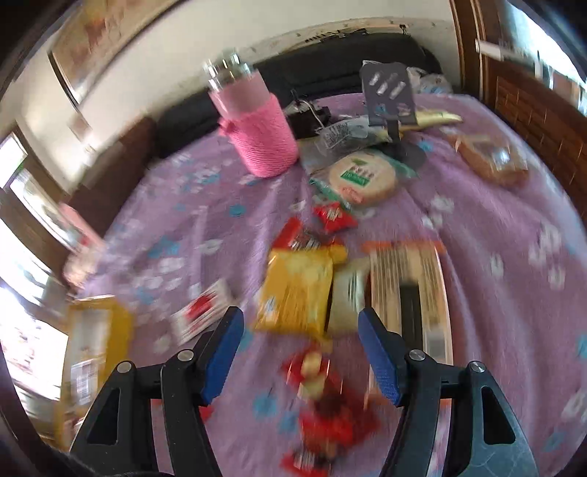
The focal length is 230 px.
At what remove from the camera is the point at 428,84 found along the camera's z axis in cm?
66.7

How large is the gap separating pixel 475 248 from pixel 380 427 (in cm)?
16.0

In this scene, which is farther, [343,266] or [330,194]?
[330,194]

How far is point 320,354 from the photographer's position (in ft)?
0.50

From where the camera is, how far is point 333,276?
0.17 meters

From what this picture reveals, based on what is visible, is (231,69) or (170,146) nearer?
(231,69)

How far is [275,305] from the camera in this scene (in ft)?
0.53

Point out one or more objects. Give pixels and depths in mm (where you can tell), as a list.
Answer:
- brown bun (492,161)
- long orange-edged packet (407,294): 142 mm
- knitted sleeve (256,132): 241 mm
- yellow packet (297,286): 164 mm
- round packet (363,176): 224 mm
- black phone stand (389,95): 192 mm

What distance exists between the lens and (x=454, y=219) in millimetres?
173

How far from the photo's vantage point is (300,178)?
278mm

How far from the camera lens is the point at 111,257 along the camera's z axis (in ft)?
1.15

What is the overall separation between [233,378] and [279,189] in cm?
22.0

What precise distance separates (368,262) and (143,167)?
1.68 m

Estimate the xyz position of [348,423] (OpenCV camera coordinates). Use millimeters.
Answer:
(31, 110, 112)

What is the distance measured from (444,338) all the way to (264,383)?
136 mm

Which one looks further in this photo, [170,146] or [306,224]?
[170,146]

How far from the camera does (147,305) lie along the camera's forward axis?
0.803ft

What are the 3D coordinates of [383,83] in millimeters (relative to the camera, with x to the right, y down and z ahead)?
(94, -188, 186)
